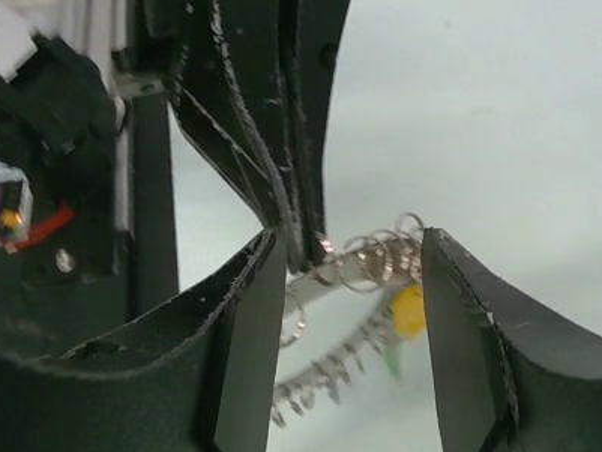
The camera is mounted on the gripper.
Input: Operator check: the coil left or right of TCP?
a. right
b. left
Output: a
Input: how far is the coil in front of gripper along the direction its pointing
a. 1.6 cm
b. 2.8 cm
c. 4.9 cm
Output: c
